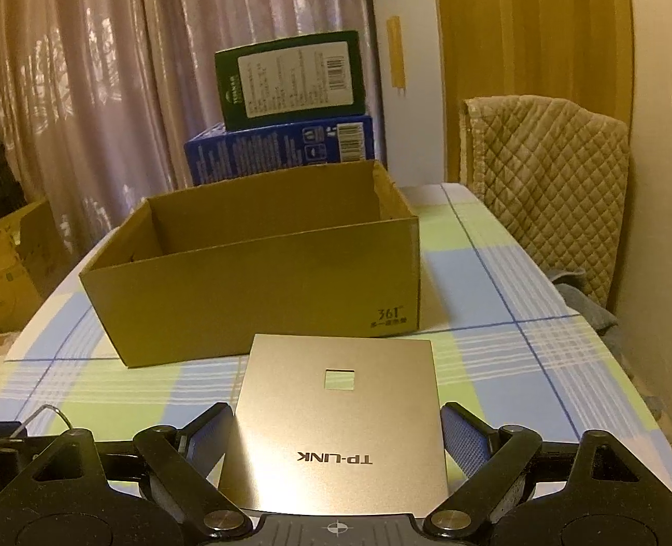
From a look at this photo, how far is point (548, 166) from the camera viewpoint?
27.43 inches

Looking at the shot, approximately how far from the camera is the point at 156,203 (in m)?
0.513

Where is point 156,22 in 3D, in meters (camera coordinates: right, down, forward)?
(-0.685, -0.998, 1.162)

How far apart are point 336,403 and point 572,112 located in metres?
0.812

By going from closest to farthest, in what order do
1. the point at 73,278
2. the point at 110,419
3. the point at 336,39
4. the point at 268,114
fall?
the point at 110,419 → the point at 336,39 → the point at 268,114 → the point at 73,278

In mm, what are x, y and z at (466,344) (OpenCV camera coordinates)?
(132, 70, 374)

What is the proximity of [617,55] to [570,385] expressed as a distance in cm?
82.1

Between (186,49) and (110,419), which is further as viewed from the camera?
(186,49)

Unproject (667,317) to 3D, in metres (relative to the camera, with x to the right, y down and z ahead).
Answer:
(0.768, 0.076, 0.652)

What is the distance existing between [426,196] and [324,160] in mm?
267

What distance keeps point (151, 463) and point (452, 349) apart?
33.9cm

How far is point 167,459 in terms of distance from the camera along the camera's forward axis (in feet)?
0.240

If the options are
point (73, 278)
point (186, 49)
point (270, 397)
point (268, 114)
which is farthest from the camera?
point (186, 49)

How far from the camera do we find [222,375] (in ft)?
1.225

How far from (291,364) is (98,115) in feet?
5.795

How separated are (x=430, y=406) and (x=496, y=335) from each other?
27.6 cm

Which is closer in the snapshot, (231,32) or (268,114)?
(268,114)

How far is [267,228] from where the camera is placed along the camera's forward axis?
1.804 feet

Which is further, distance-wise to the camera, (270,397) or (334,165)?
(334,165)

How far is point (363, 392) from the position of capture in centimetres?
14.2

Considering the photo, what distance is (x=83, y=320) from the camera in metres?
0.492

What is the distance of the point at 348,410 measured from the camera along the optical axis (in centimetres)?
13.6

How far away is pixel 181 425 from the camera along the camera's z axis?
318mm
